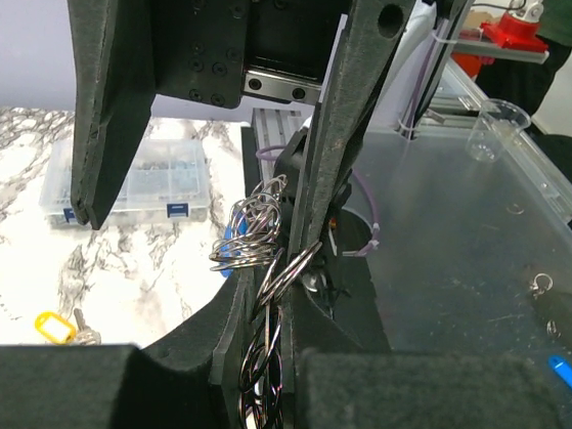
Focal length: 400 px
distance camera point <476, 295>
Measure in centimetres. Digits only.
52.9

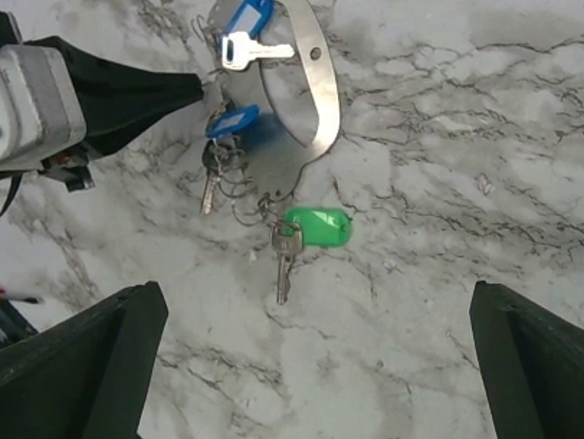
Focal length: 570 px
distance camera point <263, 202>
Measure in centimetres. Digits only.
36.9

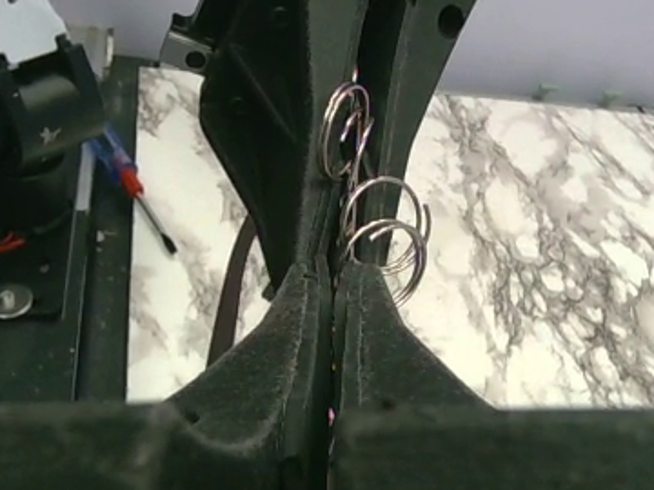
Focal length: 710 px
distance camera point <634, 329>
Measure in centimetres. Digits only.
60.9

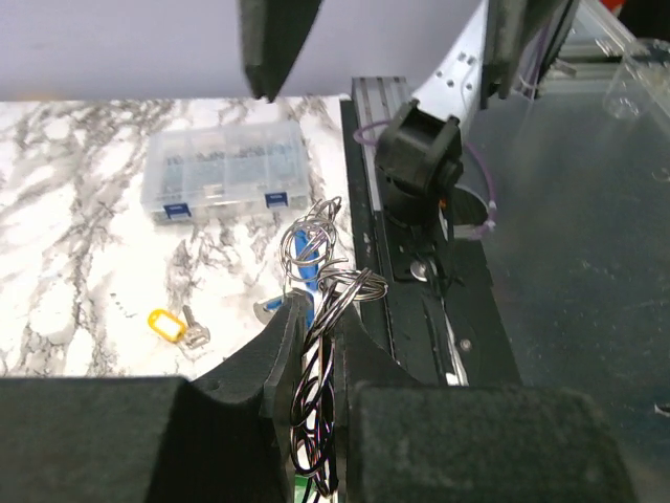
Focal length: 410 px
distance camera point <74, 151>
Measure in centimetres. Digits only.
58.9

